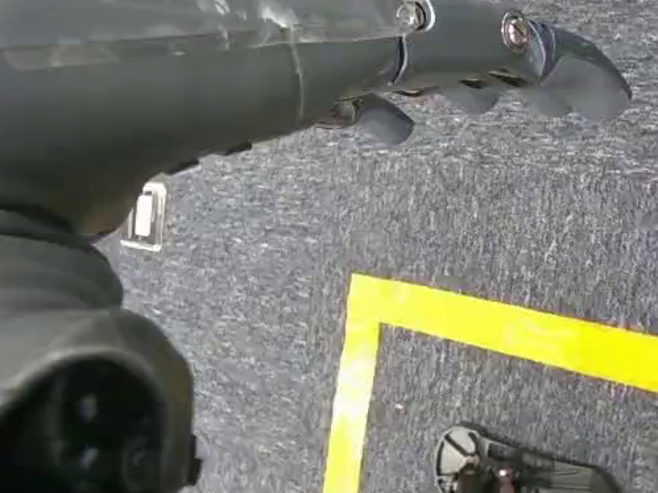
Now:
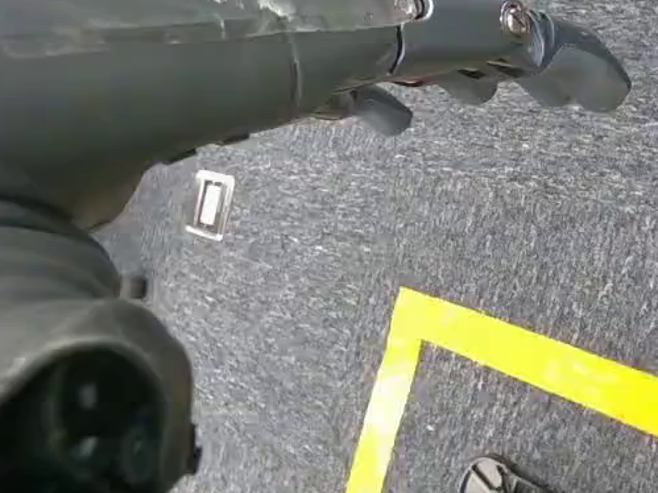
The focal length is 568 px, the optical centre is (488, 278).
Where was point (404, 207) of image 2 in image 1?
[345, 194]
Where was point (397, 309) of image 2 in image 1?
[351, 295]
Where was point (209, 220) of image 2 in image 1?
[144, 232]
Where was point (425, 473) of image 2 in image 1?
[400, 451]
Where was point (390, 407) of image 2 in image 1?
[357, 393]
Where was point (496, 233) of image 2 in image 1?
[439, 209]
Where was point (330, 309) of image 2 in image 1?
[284, 304]
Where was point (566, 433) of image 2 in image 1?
[529, 391]
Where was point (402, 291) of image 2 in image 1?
[354, 278]
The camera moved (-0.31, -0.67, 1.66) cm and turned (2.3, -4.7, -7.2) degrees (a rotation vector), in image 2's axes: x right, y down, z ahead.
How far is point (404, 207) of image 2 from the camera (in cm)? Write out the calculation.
Same point in image 1: (345, 194)
Lens distortion: small
Without the rotation = (345, 194) rotated by (-2.3, 4.7, 7.2) degrees = (404, 204)
Disparity in y = 204 - 207 = -3 px, too small to triangulate
Depth by eye ~ 76.1 cm
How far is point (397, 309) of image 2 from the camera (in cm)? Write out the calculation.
Same point in image 1: (351, 295)
Lens distortion: small
Without the rotation = (351, 295) rotated by (-2.3, 4.7, 7.2) degrees = (397, 303)
Disparity in y = 303 - 309 = -6 px, too small to triangulate
Depth by eye ~ 76.1 cm
